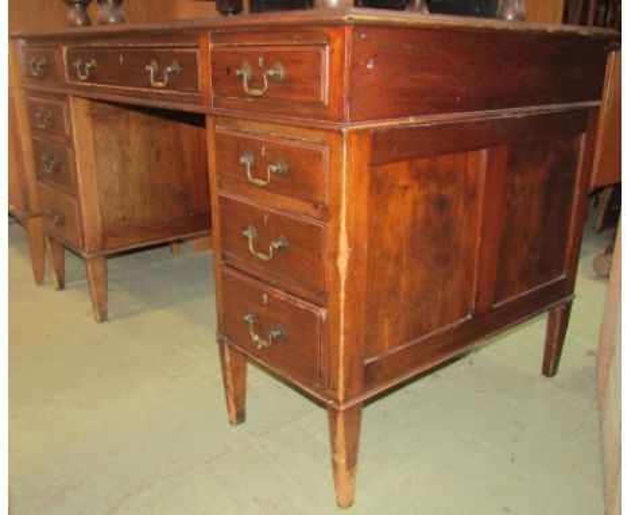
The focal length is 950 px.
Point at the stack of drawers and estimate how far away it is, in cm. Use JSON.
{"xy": [275, 197], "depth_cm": 168.8}
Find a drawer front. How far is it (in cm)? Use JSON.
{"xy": [135, 68], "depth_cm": 202.9}
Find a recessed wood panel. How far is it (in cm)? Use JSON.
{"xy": [419, 246], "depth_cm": 173.3}
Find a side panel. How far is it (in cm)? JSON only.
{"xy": [467, 232], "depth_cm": 181.3}
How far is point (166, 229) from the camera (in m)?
2.70
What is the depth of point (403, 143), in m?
1.62
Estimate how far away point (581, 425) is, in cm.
203.6
